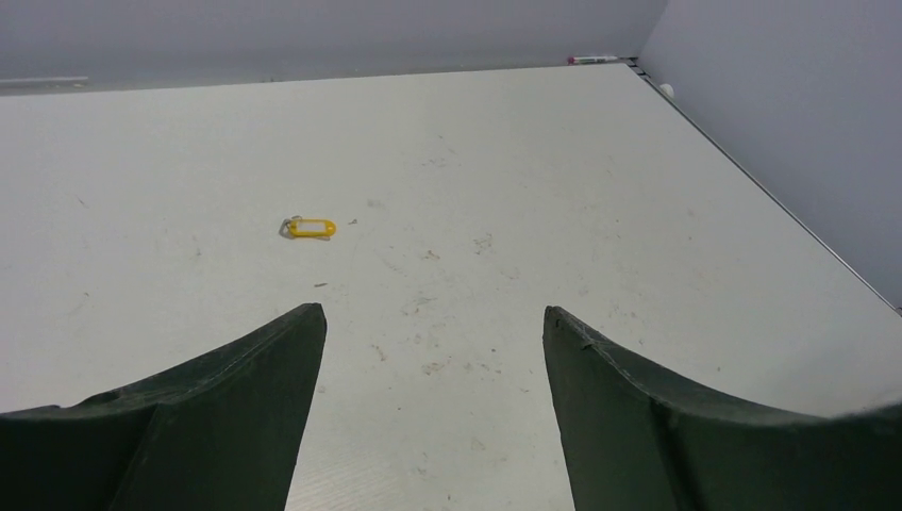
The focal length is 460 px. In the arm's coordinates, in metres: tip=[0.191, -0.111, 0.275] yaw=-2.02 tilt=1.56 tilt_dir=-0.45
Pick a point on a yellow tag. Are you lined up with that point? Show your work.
Yellow tag: pixel (311, 228)
Going straight down, the gripper lands at: (367, 495)
Offset right in the image ≈ -0.092 m
Offset up in the image ≈ 0.261 m
Image right, in the arm's axes = (cos(yaw), sin(yaw)) = (cos(-2.02), sin(-2.02)) = (-0.434, -0.901)
Image up, in the arm's axes = (-sin(yaw), cos(yaw)) = (0.901, -0.434)
Move = offset right × image right + offset up × image up = -0.092 × (-0.434, -0.901) + 0.261 × (0.901, -0.434) = (0.275, -0.030) m
New position = tip + move = (0.191, -0.111) + (0.275, -0.030) = (0.466, -0.141) m
Length of the move = √(0.275² + (-0.030)²) = 0.277 m
Lined up (within 0.02 m)? 0.277 ≥ 0.02, so no
